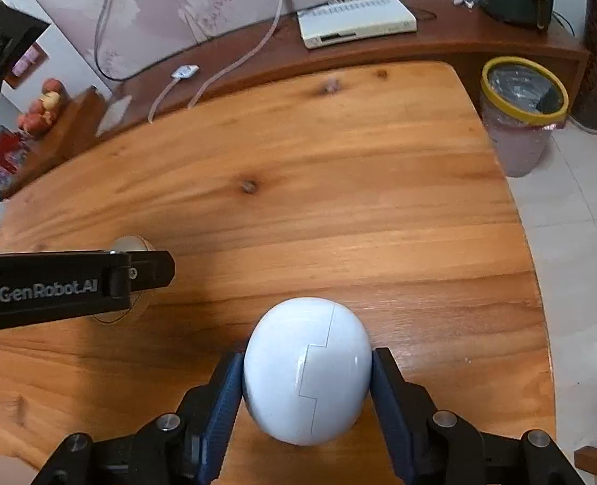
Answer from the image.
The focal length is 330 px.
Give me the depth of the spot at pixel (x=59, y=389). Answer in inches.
That's 7.7 inches.
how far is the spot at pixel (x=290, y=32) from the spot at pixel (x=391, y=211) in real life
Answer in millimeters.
My estimate is 967 millimeters.
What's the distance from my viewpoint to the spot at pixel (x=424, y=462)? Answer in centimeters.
Its depth is about 5.9 centimeters.
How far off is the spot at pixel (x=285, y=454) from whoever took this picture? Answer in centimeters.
The camera is 14.0 centimeters from the spot at pixel (x=285, y=454).
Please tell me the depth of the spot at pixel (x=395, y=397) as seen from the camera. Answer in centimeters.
Its depth is about 8.2 centimeters.
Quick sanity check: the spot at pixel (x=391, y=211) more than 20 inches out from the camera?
no
